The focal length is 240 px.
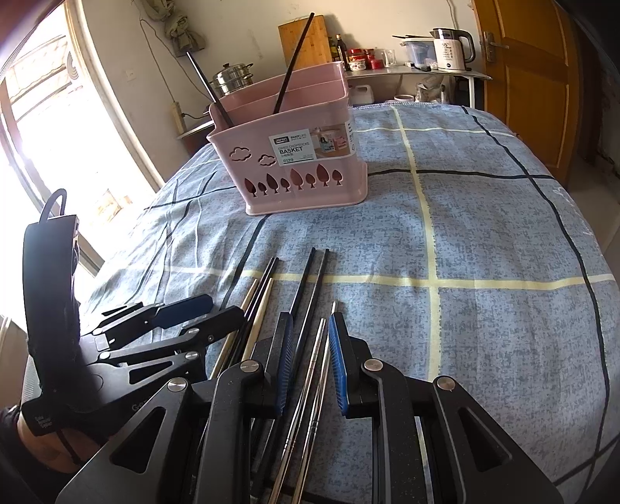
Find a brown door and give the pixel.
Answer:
(531, 74)

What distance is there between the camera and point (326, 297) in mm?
175

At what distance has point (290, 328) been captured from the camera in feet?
0.352

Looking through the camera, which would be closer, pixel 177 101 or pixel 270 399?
pixel 270 399

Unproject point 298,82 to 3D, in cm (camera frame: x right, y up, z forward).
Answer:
(-1.2, 20.6, 22.1)

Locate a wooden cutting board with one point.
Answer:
(316, 46)

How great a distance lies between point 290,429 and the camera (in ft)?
0.387

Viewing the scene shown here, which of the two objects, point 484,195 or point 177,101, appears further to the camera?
point 177,101

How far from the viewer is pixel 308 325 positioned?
0.164 metres

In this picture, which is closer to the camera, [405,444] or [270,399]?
[405,444]

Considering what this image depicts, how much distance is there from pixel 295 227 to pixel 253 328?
10.8 centimetres

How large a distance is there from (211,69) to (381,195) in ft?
6.079

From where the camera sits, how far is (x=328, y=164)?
214mm

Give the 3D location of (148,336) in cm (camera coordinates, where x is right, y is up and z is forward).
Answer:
(-16.4, -7.8, 19.6)

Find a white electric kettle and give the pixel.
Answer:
[451,48]

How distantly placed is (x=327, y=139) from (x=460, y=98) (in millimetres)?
1443

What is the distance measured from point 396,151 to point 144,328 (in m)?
0.345

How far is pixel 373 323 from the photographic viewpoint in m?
0.150

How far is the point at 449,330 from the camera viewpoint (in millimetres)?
129

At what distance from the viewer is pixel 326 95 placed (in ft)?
0.632
